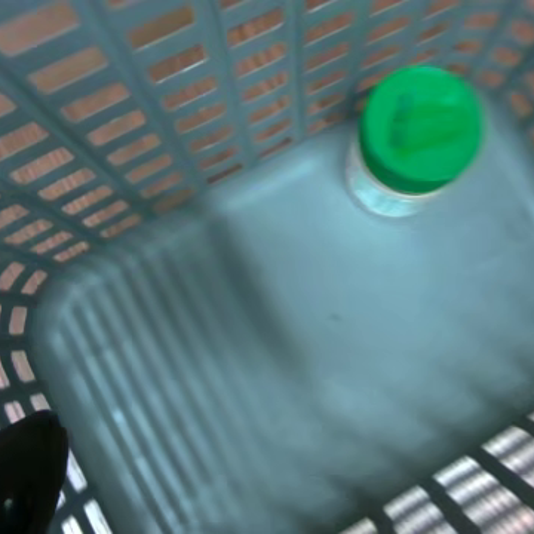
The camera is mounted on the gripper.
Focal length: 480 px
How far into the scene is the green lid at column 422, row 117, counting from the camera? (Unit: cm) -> 25.4 centimetres from the camera.
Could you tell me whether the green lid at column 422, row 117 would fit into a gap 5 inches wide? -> yes
